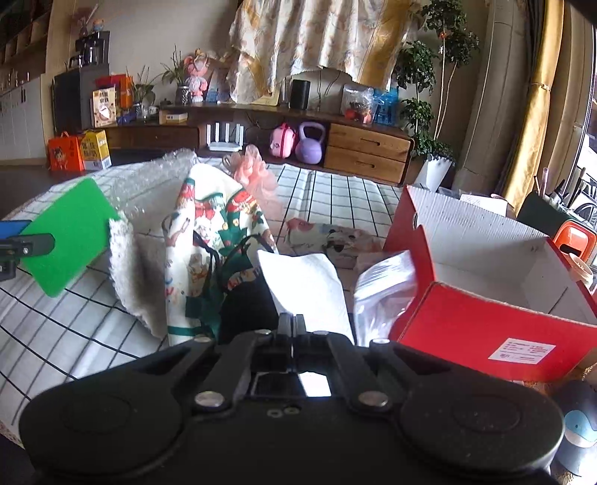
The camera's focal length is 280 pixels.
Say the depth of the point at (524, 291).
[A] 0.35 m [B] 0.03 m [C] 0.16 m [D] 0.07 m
[A] 0.35 m
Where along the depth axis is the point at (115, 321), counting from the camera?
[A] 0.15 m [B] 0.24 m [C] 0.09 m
[B] 0.24 m
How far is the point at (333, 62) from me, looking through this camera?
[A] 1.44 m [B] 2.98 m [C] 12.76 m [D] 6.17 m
[A] 1.44 m
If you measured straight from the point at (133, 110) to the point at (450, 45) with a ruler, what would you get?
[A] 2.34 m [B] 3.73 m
[A] 2.34 m
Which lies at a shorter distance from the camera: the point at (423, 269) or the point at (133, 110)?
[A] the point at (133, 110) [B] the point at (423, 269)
[B] the point at (423, 269)
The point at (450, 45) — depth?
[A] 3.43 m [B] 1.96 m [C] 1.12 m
[C] 1.12 m
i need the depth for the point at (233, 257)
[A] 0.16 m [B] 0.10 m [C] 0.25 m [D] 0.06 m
[C] 0.25 m
